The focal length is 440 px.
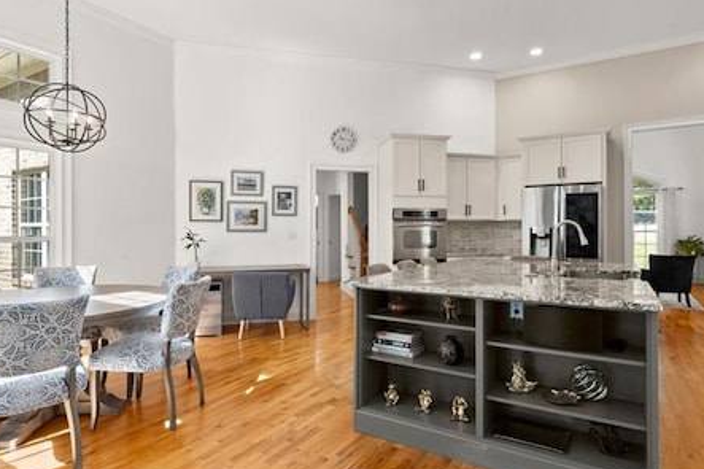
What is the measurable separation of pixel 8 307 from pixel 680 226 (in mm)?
10826

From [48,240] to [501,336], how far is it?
426 cm

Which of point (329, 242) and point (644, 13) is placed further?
point (329, 242)

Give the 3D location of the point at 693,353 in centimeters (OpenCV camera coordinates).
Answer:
(327, 114, 418)

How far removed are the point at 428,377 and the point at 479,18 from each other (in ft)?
12.9

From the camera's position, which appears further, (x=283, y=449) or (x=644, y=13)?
(x=644, y=13)

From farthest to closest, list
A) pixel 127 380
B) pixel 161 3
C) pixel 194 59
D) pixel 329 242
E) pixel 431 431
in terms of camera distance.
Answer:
pixel 329 242 → pixel 194 59 → pixel 161 3 → pixel 127 380 → pixel 431 431

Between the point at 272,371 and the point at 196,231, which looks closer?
the point at 272,371

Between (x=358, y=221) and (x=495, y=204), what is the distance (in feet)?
10.2

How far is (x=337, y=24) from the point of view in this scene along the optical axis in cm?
489

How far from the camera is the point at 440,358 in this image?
101 inches

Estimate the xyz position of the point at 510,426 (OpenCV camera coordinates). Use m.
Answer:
(0.85, 1.02, 2.36)

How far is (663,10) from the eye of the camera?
4.47 m

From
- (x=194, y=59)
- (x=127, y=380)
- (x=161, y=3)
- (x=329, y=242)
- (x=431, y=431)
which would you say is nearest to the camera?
(x=431, y=431)

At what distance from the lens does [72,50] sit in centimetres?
437

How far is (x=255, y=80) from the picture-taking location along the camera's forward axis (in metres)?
5.62

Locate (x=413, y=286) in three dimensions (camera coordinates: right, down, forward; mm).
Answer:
(340, 283, 2401)

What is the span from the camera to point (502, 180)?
627 centimetres

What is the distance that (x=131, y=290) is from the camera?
11.4 ft

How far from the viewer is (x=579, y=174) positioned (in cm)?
543

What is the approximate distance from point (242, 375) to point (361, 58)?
431 cm

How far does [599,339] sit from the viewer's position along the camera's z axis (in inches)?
83.7

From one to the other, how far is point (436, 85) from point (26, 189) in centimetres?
508
